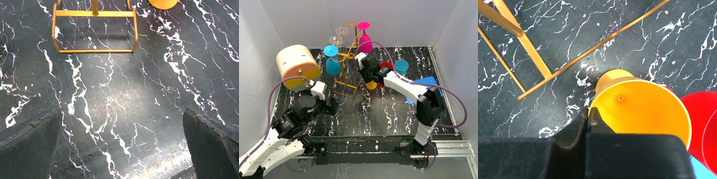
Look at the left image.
1. In this wrist-cam shot, is the rack seen at <95, 13> on the left or the right side of the fingers?
left
2. Forward gap along the gripper's axis between gripper tips and the rack seen at <95, 13>?
26 cm
